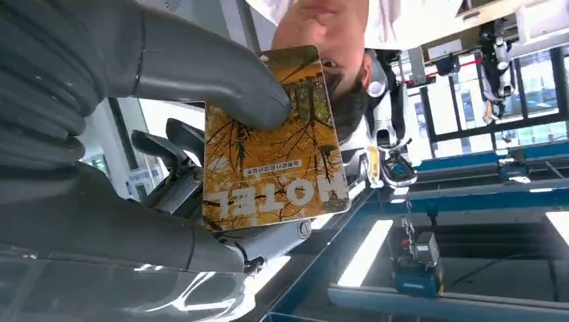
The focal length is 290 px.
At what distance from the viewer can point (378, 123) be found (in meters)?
1.551

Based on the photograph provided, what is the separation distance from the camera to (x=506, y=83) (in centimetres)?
313.7

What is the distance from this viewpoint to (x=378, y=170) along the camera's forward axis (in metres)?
1.849

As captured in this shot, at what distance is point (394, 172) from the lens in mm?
1876

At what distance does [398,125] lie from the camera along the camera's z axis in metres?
1.583

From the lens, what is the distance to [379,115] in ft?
5.087

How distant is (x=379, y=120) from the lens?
1.547 metres
